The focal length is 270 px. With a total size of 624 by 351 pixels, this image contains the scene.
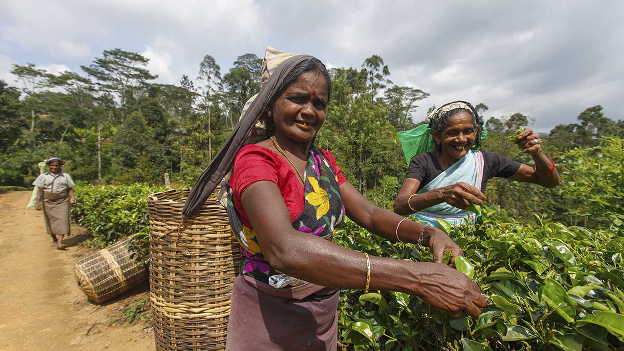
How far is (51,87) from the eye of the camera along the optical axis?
3266cm

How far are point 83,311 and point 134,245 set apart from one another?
1053 millimetres

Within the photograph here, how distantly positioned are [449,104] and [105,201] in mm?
6397

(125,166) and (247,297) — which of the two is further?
(125,166)

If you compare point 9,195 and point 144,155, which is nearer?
point 9,195

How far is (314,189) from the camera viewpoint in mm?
1180

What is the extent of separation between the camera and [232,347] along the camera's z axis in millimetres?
1255

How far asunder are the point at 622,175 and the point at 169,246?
3.32m

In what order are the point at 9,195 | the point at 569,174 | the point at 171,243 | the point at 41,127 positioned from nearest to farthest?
the point at 171,243
the point at 569,174
the point at 9,195
the point at 41,127

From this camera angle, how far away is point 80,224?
691 centimetres

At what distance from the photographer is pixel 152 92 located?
42.2 meters

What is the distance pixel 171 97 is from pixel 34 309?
4045cm

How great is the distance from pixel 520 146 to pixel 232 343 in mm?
2357

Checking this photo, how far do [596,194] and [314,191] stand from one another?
2668mm

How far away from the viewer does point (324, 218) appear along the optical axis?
114 centimetres

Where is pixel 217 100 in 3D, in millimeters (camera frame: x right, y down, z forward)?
(-12007, -9540, 34031)

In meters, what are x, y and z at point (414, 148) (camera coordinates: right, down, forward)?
(0.96, -0.25, 2.53)

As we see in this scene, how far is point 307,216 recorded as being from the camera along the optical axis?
3.54ft

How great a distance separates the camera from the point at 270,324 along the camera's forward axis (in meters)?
1.18

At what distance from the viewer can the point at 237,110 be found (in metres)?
37.9

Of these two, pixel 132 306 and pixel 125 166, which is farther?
pixel 125 166

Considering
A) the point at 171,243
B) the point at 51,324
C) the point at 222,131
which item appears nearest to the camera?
the point at 171,243

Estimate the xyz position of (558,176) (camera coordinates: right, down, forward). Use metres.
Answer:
(1.98, 0.01, 2.16)
